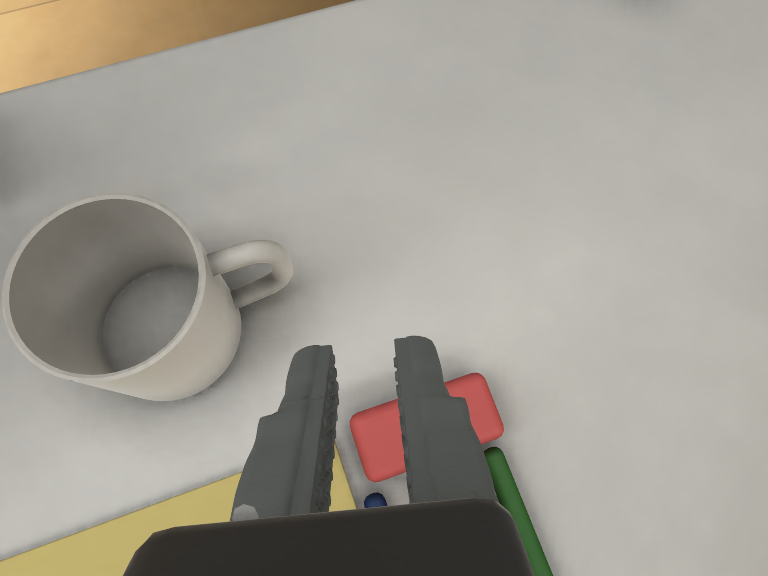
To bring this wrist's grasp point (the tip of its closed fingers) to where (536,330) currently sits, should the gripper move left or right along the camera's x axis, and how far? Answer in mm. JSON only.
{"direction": "right", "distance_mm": 98}

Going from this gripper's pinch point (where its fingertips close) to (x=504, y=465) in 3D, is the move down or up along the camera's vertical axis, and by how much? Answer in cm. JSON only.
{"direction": "down", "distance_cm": 7.4}

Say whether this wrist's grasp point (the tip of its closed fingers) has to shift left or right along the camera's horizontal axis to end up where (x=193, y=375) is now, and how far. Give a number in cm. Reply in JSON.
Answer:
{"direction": "left", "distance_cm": 9.1}

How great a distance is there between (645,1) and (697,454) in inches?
12.71

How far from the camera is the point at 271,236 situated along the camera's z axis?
1.188ft

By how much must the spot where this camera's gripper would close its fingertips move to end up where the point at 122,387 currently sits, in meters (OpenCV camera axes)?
(-0.112, 0.022, 0.093)

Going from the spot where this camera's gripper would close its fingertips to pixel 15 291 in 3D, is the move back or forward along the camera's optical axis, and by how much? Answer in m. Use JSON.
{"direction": "forward", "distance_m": 0.086}

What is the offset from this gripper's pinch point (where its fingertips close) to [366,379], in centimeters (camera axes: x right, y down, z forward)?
(-0.5, 3.1, 17.1)

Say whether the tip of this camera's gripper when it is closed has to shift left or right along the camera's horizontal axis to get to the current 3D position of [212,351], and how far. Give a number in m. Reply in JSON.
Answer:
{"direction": "left", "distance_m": 0.081}

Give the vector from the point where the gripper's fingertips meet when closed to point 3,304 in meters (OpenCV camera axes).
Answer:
(-0.156, -0.016, 0.079)

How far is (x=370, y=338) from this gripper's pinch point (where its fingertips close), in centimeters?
17.9

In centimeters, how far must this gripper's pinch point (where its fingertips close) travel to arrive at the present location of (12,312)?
17.4

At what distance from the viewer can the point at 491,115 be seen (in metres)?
0.40

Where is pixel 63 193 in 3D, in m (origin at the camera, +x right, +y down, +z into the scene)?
(-0.202, -0.060, 0.365)

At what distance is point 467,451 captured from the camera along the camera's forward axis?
10.8cm

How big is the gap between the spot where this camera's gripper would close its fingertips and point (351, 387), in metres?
0.17

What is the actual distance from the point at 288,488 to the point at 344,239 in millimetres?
270

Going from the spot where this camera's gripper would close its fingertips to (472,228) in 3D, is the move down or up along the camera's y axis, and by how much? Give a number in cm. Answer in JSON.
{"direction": "up", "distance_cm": 6.1}

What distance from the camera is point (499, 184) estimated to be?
37.9cm

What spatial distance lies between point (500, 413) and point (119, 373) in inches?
8.06
